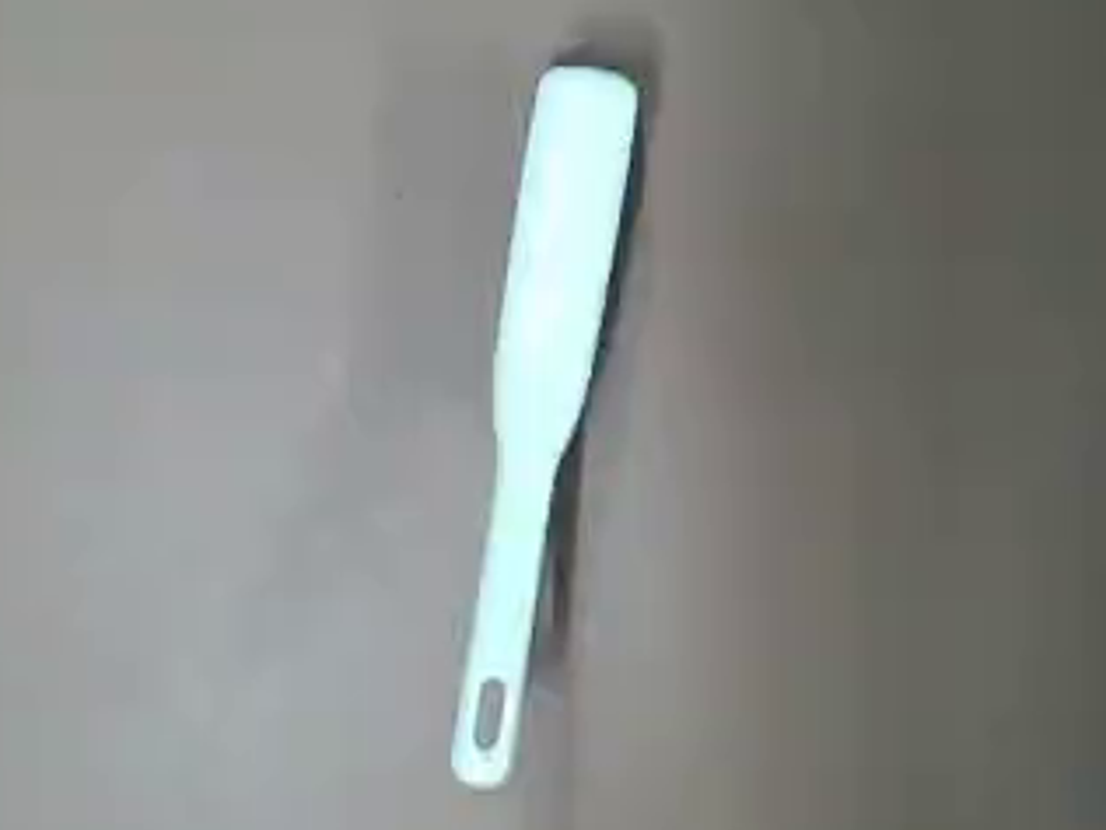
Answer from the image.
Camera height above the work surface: 574 mm.
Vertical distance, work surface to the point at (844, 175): 0 mm.
